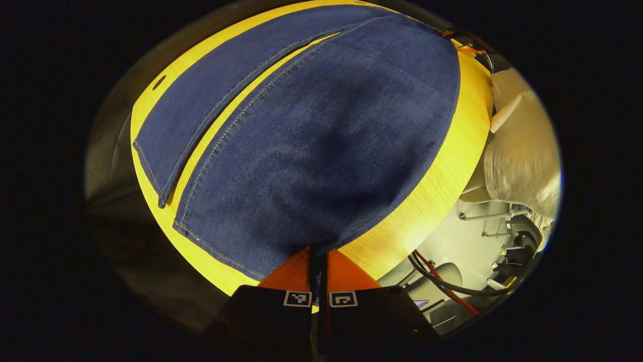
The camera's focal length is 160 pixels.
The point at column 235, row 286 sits 143 mm from the camera.
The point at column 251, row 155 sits 133 mm from the camera.
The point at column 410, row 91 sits 122 mm from the camera.
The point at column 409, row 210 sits 130 mm from the camera.
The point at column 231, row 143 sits 134 mm from the camera.
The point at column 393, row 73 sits 122 mm from the camera.
